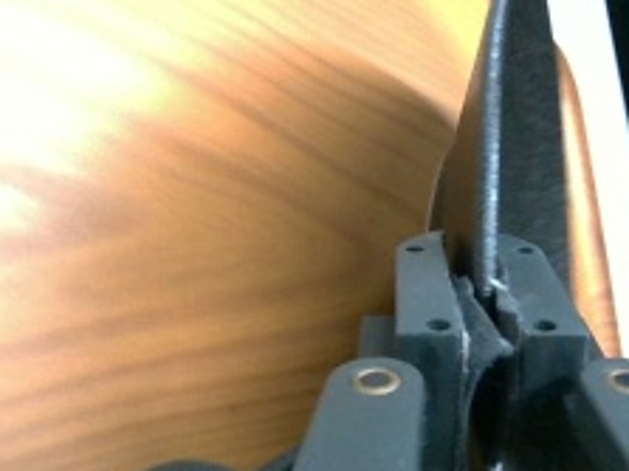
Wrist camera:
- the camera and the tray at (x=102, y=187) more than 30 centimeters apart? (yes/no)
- No
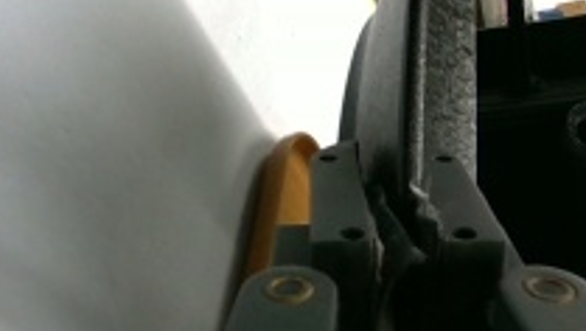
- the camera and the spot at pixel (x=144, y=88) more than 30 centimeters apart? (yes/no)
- No
